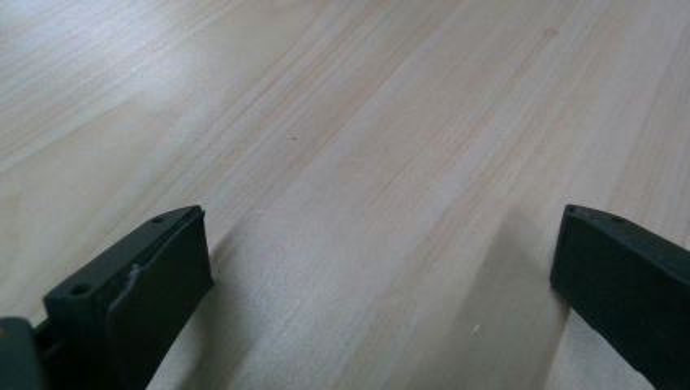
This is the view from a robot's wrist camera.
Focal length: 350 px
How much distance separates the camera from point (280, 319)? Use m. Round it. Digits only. 0.09
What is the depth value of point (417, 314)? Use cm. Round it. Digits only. 9
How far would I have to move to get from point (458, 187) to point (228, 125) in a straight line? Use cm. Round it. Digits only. 8
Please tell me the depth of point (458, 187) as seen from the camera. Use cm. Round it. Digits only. 11
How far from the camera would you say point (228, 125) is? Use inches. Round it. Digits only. 5
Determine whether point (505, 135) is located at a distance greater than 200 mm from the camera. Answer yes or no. No.
